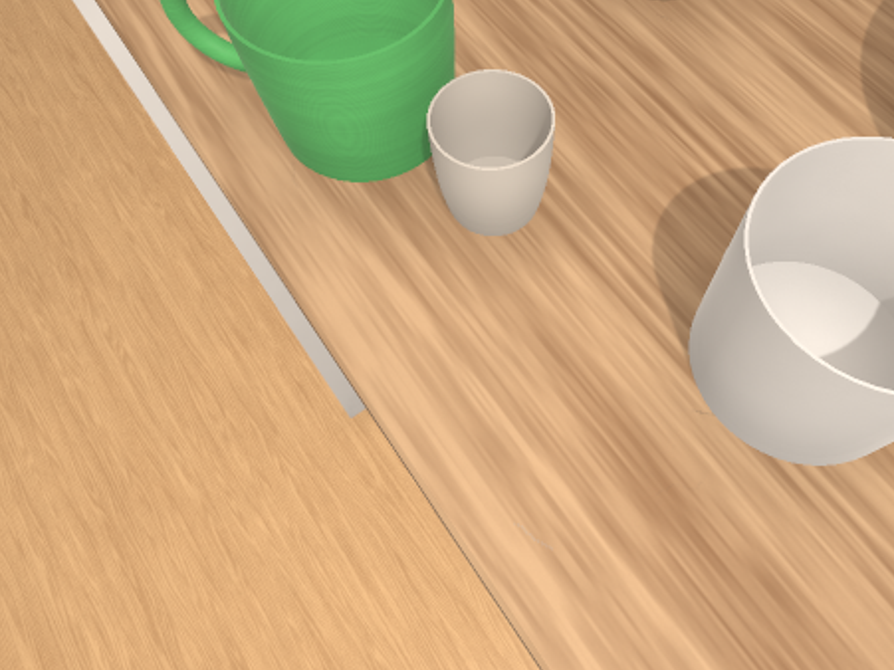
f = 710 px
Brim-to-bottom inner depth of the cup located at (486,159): 4.5 cm
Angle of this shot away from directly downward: 25°
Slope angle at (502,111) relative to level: 87°
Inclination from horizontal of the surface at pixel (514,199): 87°
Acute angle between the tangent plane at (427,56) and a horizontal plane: 88°
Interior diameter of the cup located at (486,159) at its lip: 4.3 cm
